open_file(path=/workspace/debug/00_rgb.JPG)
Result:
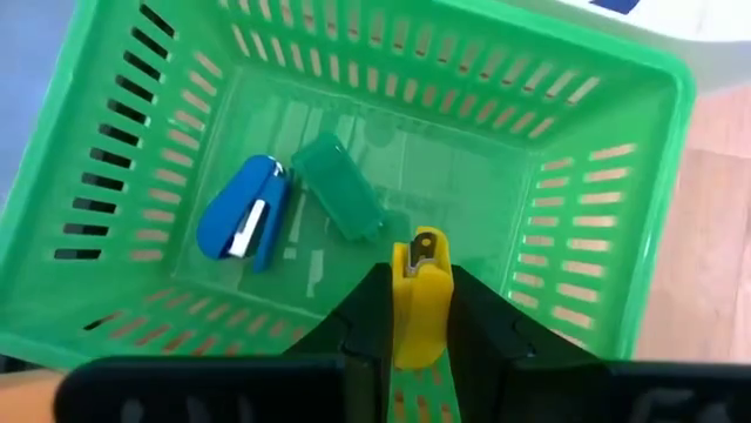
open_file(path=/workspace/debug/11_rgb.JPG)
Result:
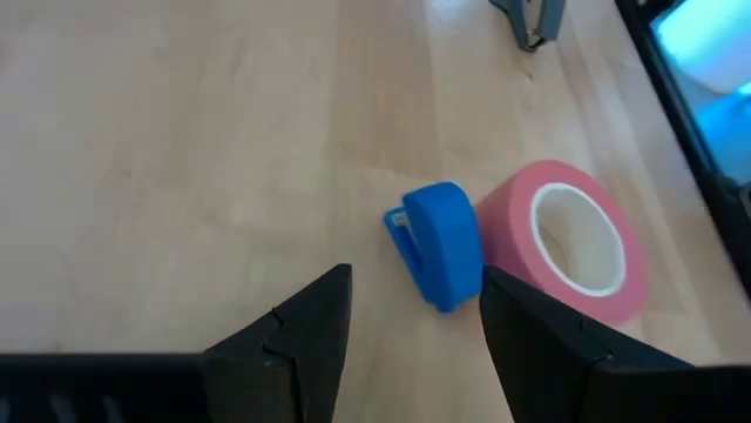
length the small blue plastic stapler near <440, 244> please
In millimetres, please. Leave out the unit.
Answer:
36
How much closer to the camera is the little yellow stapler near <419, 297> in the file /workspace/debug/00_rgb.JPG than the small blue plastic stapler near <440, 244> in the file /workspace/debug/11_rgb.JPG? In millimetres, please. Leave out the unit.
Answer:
21
